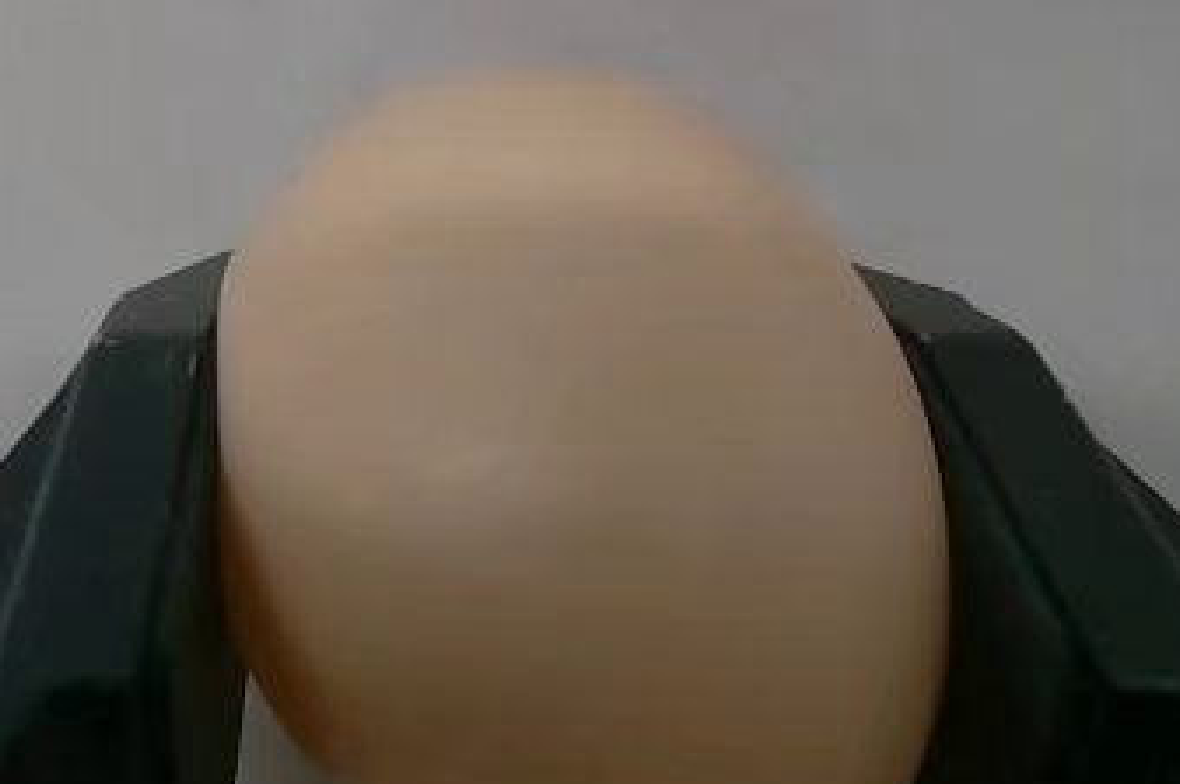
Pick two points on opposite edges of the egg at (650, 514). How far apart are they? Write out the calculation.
Actual span: about 3.6 cm
Edges: (222, 514), (943, 514)
Span in the image = 943 - 222 = 721 px
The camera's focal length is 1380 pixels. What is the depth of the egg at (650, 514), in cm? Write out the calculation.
Distance from the camera = focal length * actual span / span in the image = 1380 * 3.6 / 721 = 6.9 cm
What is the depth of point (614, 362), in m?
0.067
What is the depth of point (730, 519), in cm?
6.5
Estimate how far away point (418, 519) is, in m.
0.066
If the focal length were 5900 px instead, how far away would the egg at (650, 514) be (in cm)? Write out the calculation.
Distance from the camera = focal length * actual span / span in the image = 5900 * 3.6 / 721 = 29.5 cm
